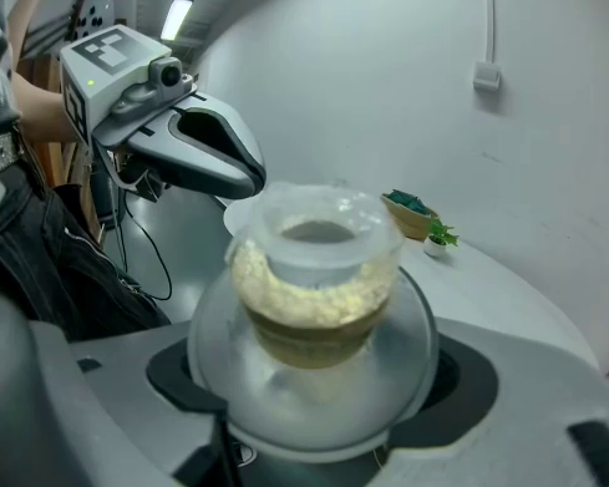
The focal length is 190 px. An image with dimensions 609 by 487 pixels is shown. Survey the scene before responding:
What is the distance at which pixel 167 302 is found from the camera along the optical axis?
1.200 m

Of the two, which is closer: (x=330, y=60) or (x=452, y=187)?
(x=452, y=187)

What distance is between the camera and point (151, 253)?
1550 mm

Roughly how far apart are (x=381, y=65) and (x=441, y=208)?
0.678 metres

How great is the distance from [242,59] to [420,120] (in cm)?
188.6

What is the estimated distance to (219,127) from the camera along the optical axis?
0.133 meters

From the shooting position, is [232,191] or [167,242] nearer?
[232,191]

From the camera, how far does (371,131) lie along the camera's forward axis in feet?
2.390

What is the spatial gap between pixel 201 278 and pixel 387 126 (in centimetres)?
165.1

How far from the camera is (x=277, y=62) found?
102.0 centimetres

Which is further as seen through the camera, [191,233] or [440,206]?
[191,233]

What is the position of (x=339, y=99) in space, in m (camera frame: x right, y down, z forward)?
(0.175, -0.735, 0.785)

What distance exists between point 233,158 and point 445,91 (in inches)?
32.13

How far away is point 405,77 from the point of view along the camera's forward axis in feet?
1.736

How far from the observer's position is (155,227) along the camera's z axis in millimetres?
1909

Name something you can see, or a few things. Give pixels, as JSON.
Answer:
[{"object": "small container", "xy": [313, 279]}]

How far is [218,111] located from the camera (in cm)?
13.2

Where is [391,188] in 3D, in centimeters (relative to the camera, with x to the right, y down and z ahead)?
(38.1, -23.4, 74.8)
